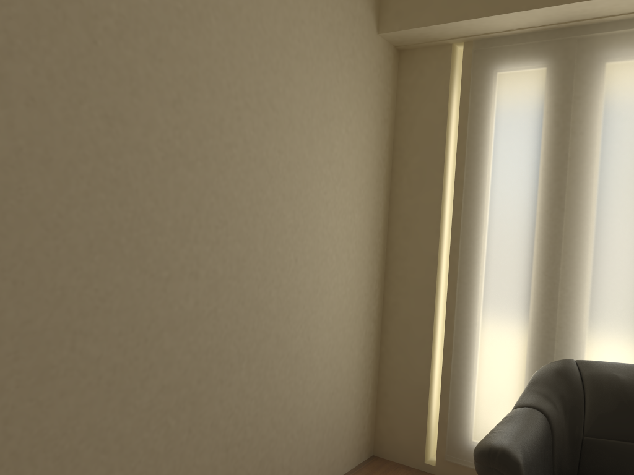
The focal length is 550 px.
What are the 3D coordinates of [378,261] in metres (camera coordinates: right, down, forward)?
(0.38, 0.15, 3.43)

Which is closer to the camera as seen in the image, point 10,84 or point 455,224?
point 10,84

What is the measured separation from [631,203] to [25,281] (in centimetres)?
269

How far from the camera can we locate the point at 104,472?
6.06 feet

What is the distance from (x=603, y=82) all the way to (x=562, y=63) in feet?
0.78

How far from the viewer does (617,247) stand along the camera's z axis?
9.10 ft

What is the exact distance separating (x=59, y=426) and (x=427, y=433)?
7.54 feet

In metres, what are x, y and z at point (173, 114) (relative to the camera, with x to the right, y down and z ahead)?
(-0.52, -0.45, 2.00)

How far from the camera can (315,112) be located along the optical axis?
9.03 ft

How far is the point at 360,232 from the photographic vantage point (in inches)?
127

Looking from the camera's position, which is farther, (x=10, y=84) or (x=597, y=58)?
(x=597, y=58)

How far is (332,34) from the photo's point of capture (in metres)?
2.83

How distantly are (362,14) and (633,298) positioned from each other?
207cm

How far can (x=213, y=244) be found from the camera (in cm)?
221

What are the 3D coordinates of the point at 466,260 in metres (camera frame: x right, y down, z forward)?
(0.87, 0.13, 3.20)

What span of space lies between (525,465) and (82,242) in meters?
1.77

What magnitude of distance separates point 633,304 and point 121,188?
96.6 inches

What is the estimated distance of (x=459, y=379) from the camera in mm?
3214

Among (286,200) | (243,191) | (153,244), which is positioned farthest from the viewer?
(286,200)

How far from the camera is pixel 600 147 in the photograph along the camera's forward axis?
283cm

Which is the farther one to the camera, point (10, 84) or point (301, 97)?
point (301, 97)

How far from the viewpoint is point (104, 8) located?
174cm

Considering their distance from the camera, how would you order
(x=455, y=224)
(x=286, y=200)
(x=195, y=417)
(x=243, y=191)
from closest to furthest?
(x=195, y=417) → (x=243, y=191) → (x=286, y=200) → (x=455, y=224)
